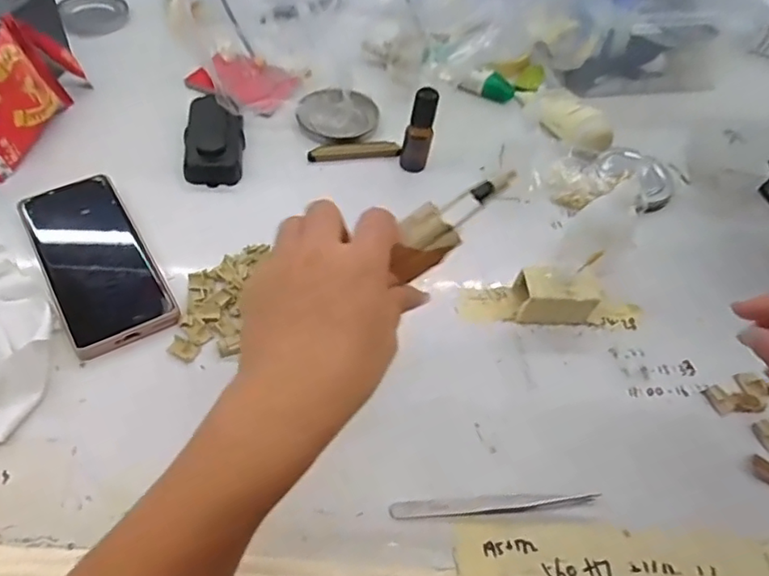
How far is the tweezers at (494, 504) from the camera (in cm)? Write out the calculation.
Edges: (388, 511), (595, 499)
Physical size across the view: about 12.6 cm
Size in the image = sqrt((595 - 388)^2 + (511 - 499)^2) = 207 px
Focal length: about 580 px
Distance from the camera = focal length * physical size / size in the image = 580 * 12.6 / 207 = 35.3 cm
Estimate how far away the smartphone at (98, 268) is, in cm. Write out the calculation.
Edges: (65, 184), (130, 343)
Physical size across the view: about 13.1 cm
Size in the image = sqrt((130 - 65)^2 + (343 - 184)^2) = 172 px
Distance from the camera = focal length * physical size / size in the image = 580 * 13.1 / 172 = 44.2 cm
